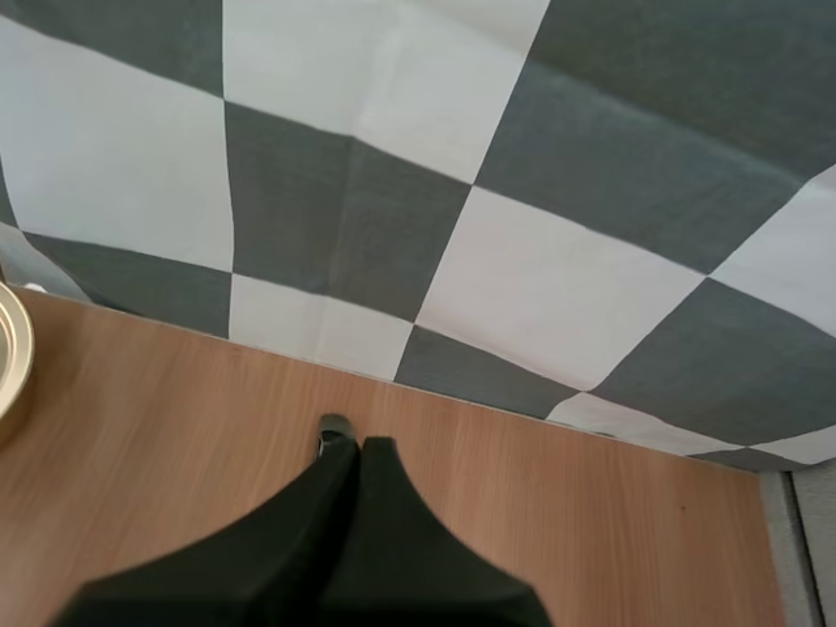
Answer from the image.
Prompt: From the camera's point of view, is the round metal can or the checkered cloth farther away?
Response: The round metal can

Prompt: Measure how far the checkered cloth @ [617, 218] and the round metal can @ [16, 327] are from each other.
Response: 16.3 inches

